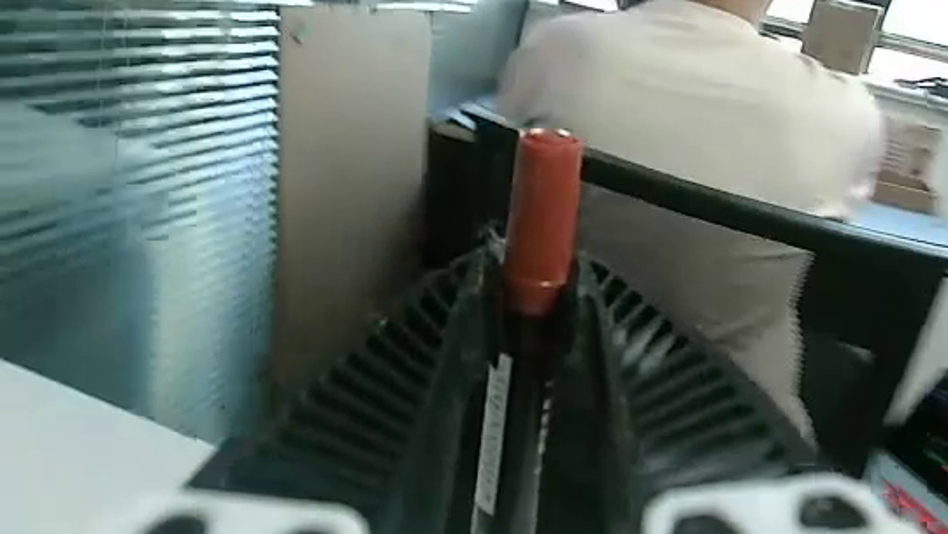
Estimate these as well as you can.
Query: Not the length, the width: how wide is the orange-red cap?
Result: About 1.1 cm
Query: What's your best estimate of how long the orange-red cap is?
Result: About 3.1 cm
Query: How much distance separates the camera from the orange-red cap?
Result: About 13.0 cm
